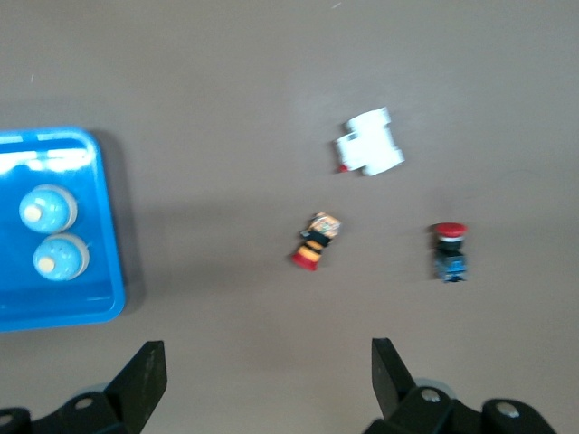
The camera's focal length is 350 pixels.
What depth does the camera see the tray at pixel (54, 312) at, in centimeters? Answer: 49 centimeters
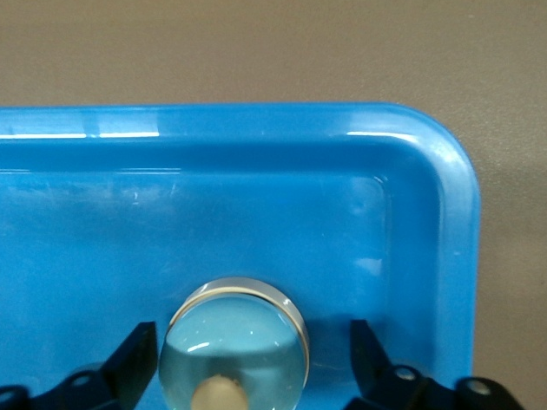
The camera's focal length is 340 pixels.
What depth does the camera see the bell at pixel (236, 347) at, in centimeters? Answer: 12 centimeters
